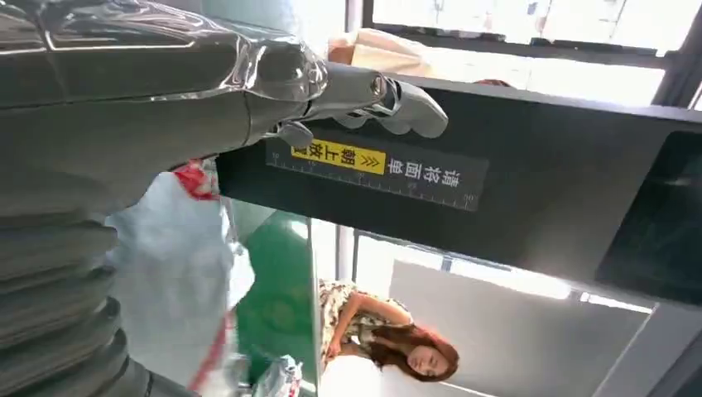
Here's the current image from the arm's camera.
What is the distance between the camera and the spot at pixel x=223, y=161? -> 14.2 inches or so.
